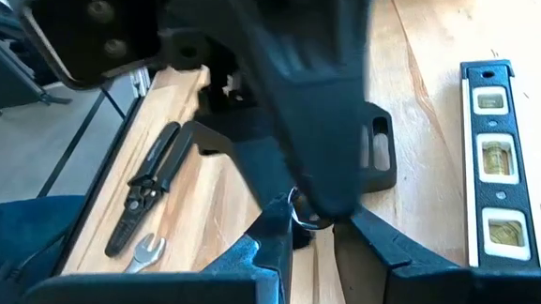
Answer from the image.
**What is the depth value of the level at (490, 174)? Measure in centimetres. Answer in JSON.**
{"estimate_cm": 20.4}

**Camera-to-surface at (97, 155) range? Measure in centimetres. Answer in JSON.**
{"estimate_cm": 171.8}

**Guess how far the surface at (289, 224) is from the lens. Measure in centimetres. Answer in JSON.**
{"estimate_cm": 8.0}

**Would the surface at (162, 77) be farther from the viewpoint than the surface at (245, 95)? Answer in JSON.**
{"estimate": true}

